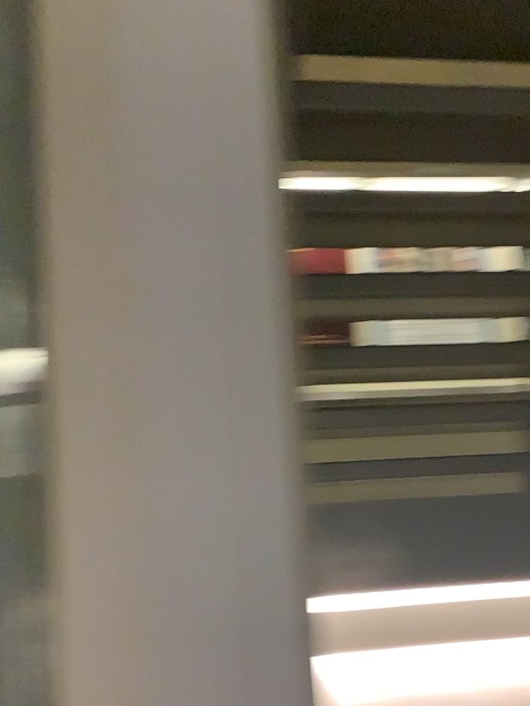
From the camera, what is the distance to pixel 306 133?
8.89 ft

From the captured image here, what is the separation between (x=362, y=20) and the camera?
2500 millimetres

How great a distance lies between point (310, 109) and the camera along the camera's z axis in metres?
2.65

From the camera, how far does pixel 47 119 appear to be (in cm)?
145

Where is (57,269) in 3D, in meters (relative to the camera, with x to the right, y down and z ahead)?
(-0.29, -0.11, 1.41)

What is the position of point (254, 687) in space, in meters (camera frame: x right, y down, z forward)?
(-0.02, 0.47, 1.40)

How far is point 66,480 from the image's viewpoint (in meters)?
1.41

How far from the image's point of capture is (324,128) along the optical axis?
2.72m

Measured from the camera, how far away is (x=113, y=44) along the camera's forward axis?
156 centimetres

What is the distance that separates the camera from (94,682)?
54.4 inches

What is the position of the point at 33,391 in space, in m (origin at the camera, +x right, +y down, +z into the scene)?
(-0.32, 0.05, 1.40)

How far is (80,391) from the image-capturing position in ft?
4.69
